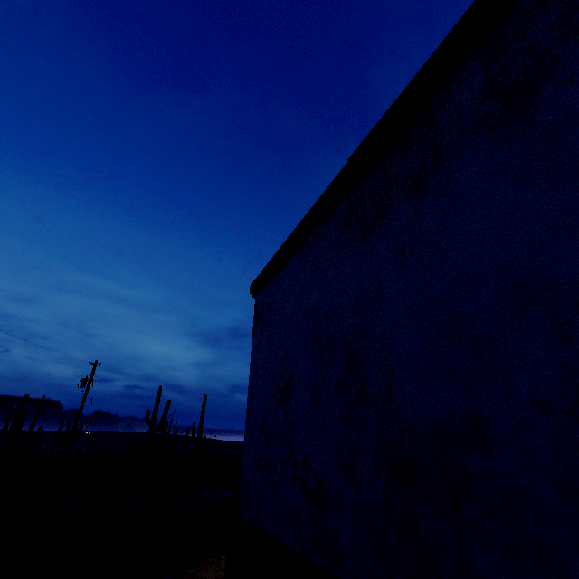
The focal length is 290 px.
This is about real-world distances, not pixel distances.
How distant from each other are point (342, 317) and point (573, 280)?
1.62m

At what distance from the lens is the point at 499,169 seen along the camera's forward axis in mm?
1603

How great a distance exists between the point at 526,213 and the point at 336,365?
1.71 m

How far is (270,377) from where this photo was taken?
3818 mm

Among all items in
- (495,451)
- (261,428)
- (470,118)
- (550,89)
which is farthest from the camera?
(261,428)

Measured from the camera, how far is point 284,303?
394 centimetres

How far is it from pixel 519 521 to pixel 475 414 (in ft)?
1.35

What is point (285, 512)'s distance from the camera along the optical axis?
2.76 meters

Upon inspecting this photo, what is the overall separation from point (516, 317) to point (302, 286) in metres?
2.37

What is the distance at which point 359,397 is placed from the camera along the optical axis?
2199 mm

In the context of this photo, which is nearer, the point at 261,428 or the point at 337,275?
the point at 337,275

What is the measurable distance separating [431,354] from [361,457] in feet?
3.03

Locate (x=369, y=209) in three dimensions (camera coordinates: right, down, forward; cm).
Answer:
(73, -73, 264)

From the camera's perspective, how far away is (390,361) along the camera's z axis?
6.57 ft

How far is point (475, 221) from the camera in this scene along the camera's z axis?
1.67m

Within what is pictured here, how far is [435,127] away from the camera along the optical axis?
2.12 metres

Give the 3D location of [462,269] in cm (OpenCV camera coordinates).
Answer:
(100, -12, 167)

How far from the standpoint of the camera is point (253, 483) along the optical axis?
3537 mm

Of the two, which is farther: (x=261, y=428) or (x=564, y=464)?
(x=261, y=428)

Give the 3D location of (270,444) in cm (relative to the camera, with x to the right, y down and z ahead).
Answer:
(-23, 181, 338)

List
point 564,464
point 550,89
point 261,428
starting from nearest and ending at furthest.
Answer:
1. point 564,464
2. point 550,89
3. point 261,428

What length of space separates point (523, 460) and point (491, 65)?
7.25ft

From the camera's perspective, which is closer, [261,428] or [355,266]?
[355,266]
